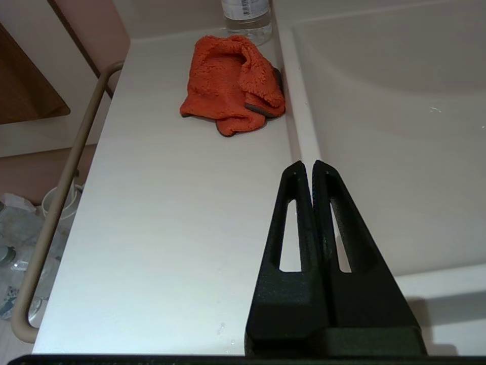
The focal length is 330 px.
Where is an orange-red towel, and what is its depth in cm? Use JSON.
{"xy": [235, 97], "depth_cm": 35.8}
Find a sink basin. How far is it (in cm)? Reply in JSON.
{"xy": [413, 79], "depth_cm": 42.9}
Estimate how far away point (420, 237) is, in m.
0.308
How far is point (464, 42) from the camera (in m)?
0.407
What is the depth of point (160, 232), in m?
0.294
